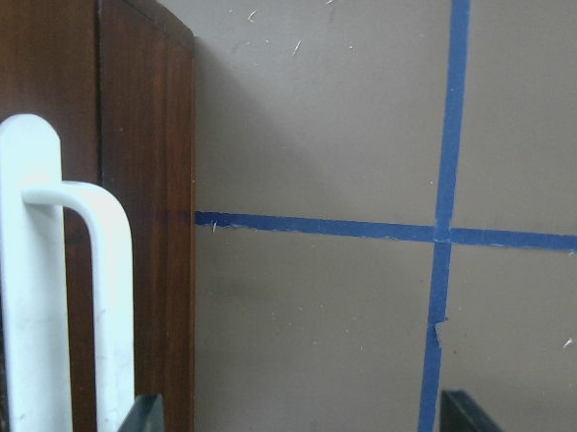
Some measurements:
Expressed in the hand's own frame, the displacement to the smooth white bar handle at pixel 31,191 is 3.4 in to the left, 2.9 in up and 0.3 in back.
